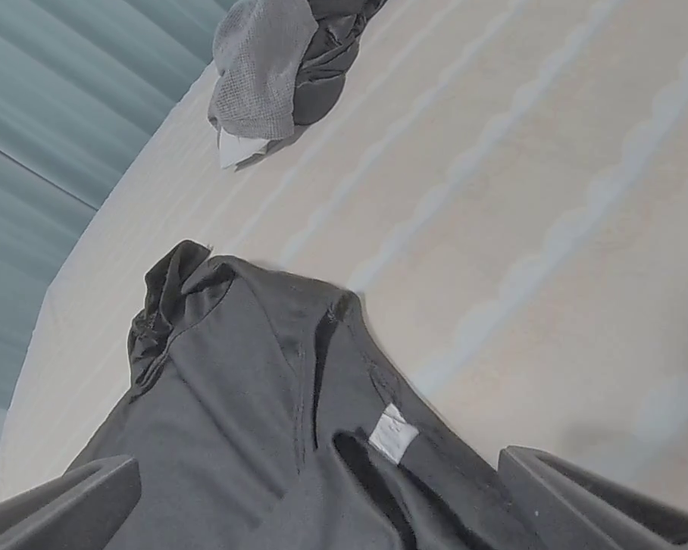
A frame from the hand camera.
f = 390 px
Query: What's the z-distance of point 432,464 from the camera? Roughly is fine. Tell me briefly.
Result: 6 inches or so.
Query: Camera distance of point 579,226? Roughly is fine. Tell me briefly.
Result: Close to 6 inches.
Query: Point 75,507 or point 70,27: which one is farther away from the camera? Answer in a sentence.
Result: Point 70,27 sits farther back.
Query: Point 490,191 — depth? Roughly is fine. Tell me briefly.
Result: Around 8 inches.
